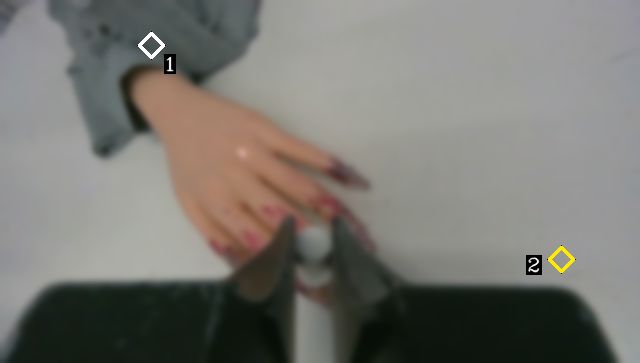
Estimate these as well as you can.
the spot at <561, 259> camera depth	148 millimeters
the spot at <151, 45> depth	250 millimeters
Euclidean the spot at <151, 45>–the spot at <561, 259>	298 millimeters
